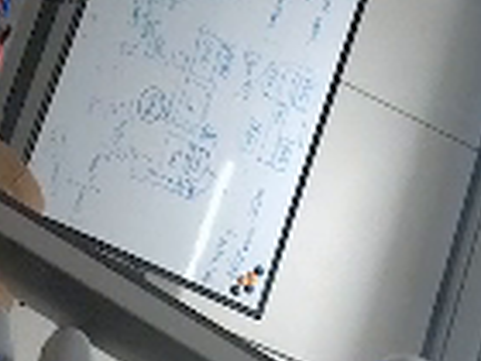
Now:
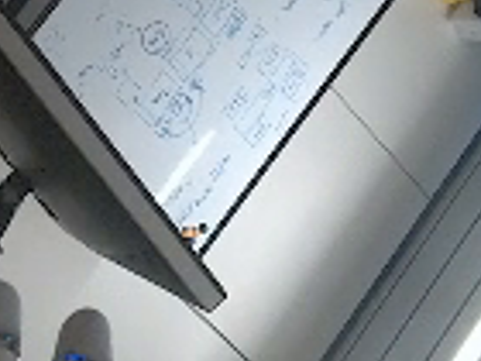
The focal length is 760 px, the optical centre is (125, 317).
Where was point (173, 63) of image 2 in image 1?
[177, 122]
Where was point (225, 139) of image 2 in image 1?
[252, 174]
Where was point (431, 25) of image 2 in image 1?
out of view
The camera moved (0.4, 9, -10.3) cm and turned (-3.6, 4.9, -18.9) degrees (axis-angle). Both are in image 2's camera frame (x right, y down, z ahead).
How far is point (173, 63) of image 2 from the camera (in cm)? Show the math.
Same point in image 1: (177, 122)
Lens distortion: small, but non-square pixels can throw off triangulation
Depth ≈ 217.6 cm
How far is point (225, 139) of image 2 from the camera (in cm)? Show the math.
Same point in image 1: (252, 174)
Lens distortion: small, but non-square pixels can throw off triangulation
Depth ≈ 226.0 cm
